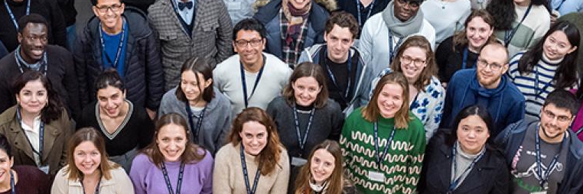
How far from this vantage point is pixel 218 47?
482cm

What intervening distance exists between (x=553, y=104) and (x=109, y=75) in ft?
7.08

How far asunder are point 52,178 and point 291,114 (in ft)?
4.12

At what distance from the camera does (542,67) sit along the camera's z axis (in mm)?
4461

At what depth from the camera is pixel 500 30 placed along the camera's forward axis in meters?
4.83

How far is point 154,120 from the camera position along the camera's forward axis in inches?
186

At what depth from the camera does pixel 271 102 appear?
4124 millimetres

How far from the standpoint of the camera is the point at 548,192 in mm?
4081

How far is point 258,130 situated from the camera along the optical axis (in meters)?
3.67

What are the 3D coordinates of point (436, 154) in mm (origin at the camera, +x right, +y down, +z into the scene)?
(719, 287, 3984)

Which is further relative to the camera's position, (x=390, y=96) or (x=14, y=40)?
(x=14, y=40)

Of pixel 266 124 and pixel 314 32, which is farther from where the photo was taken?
pixel 314 32

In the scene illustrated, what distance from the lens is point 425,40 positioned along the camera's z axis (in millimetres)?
4143

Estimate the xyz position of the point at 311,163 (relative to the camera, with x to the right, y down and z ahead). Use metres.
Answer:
(0.09, 0.32, 3.73)

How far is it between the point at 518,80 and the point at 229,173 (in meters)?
1.78

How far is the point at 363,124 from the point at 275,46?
102 cm

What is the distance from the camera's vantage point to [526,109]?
4.55 meters

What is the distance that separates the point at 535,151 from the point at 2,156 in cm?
257

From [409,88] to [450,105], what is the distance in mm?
358

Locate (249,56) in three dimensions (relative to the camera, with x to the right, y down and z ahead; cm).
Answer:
(-23, -22, 421)

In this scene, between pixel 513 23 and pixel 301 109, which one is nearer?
pixel 301 109
